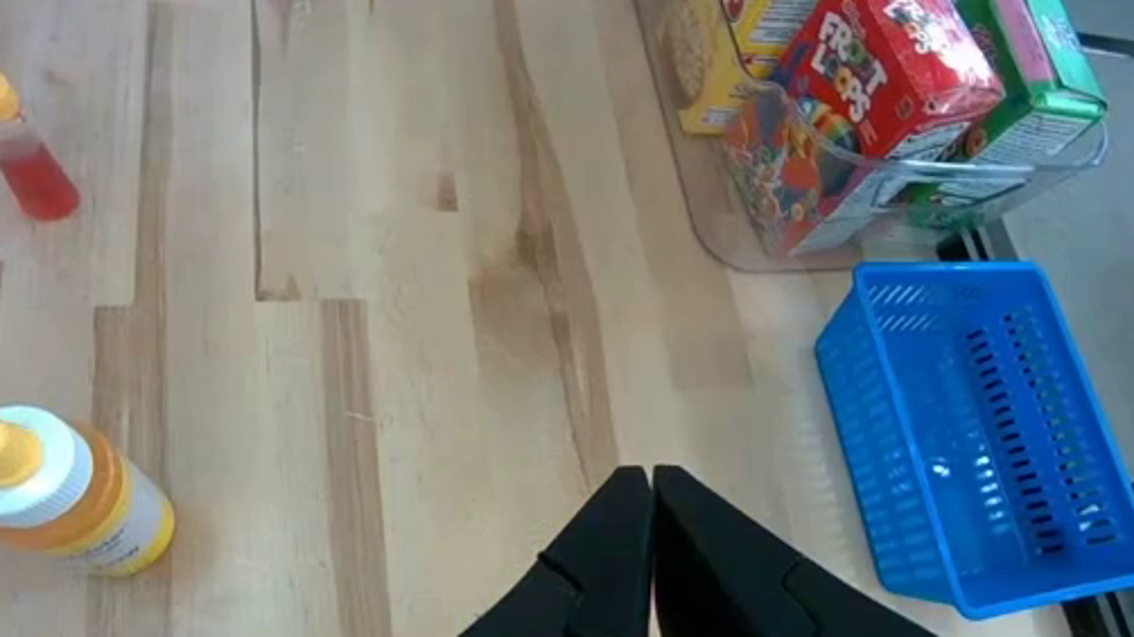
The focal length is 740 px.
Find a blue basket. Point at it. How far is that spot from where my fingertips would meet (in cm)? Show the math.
Where the fingertips would meet: at (666, 505), depth ≈ 10.9 cm
Blue basket: at (1008, 531), depth ≈ 36.3 cm
Forward = object depth − fingertip depth = 36.3 − 10.9 = 25.4 cm
Right of the fingertips ≈ 19.5 cm
Down from the fingertips ≈ 5.7 cm
Straight-line distance = √(forward² + right² + down²) = √(25.4² + 19.5² + 5.7²) = 32.5 cm
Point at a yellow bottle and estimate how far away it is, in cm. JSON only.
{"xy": [59, 498], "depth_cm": 18.0}
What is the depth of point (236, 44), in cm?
34.1
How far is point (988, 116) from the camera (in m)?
0.31
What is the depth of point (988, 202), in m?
0.35
